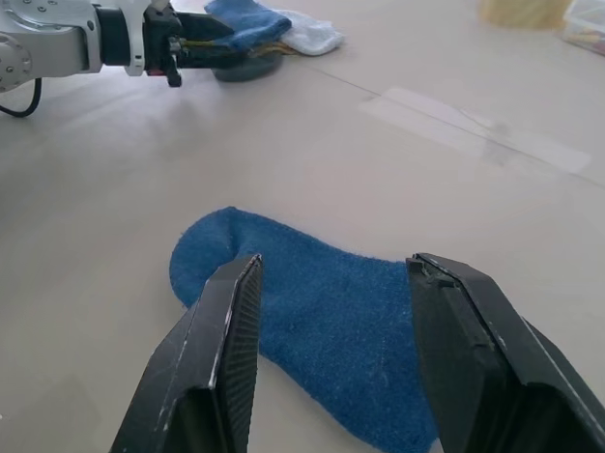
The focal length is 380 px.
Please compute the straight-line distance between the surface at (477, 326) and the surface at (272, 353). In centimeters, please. Measured in 3D, the distance from the surface at (477, 326) to the surface at (272, 353) is 12.8 centimeters.
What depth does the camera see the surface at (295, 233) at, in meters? In camera coordinates, the surface at (295, 233) has a depth of 0.226 meters.
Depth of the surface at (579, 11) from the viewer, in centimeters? Measured from the camera, the surface at (579, 11) is 40.3 centimeters away.
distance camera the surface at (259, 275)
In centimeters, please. Along the camera's viewing axis, the surface at (259, 275) is 9.6 centimeters out.
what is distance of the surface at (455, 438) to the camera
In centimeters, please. The distance between the lens and the surface at (455, 438) is 6.7 centimeters.
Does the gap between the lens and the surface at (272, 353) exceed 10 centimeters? yes
